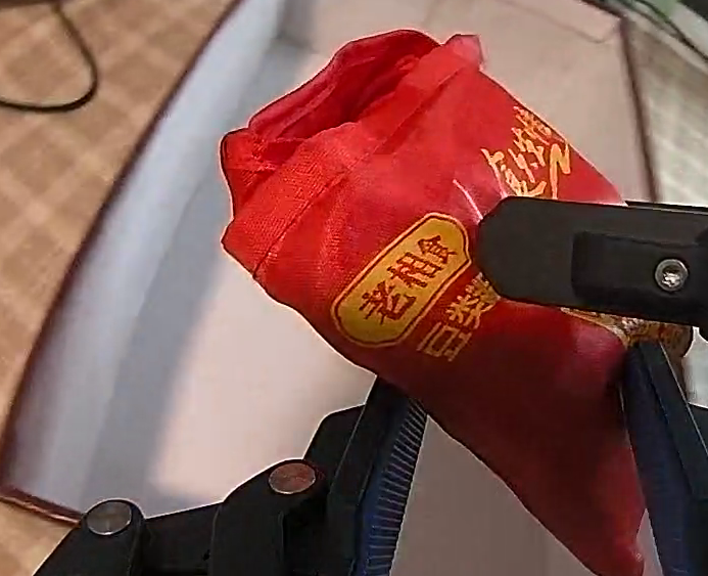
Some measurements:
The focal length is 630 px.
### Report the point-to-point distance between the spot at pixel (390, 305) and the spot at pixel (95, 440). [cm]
roughly 16.1 centimetres

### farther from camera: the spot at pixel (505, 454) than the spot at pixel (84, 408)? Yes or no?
no

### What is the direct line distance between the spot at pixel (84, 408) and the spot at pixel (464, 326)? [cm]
roughly 14.3 centimetres

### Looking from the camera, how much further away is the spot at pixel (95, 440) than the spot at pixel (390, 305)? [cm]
roughly 11.4 centimetres

